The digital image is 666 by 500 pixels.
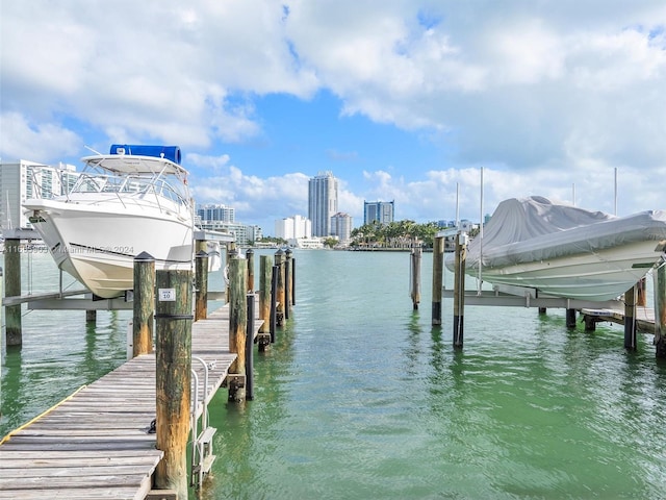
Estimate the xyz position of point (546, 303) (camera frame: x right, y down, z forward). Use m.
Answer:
(5.43, 1.36, 12.41)

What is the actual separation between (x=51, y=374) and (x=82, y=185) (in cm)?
513

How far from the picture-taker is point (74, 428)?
190 inches

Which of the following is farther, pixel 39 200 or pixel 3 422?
pixel 39 200

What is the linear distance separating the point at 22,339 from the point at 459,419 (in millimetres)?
12272

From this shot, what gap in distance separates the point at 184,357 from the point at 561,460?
5164mm

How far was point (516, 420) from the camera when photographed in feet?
26.4

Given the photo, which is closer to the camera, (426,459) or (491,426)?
(426,459)

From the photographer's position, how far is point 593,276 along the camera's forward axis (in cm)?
1090

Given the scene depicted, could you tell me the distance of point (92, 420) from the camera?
5.05 metres

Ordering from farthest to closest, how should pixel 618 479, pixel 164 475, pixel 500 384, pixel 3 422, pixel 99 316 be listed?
pixel 99 316 > pixel 500 384 > pixel 3 422 > pixel 618 479 > pixel 164 475

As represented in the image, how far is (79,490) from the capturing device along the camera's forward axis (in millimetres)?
3689

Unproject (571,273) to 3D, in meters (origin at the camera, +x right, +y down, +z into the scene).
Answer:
(5.53, 0.54, 11.31)

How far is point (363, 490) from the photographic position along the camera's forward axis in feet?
18.7

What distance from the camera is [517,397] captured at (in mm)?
9250

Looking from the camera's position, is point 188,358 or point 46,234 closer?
point 188,358

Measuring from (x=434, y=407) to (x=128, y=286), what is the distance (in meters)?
8.30

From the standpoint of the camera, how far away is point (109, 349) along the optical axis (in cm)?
1313

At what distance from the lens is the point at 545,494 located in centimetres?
567

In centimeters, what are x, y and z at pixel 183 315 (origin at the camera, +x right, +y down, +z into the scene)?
(-142, 62, 465)

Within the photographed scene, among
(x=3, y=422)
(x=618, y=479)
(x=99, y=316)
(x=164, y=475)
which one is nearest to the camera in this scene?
(x=164, y=475)

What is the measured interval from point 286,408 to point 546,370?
640 cm

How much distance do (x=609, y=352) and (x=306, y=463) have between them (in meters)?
9.90
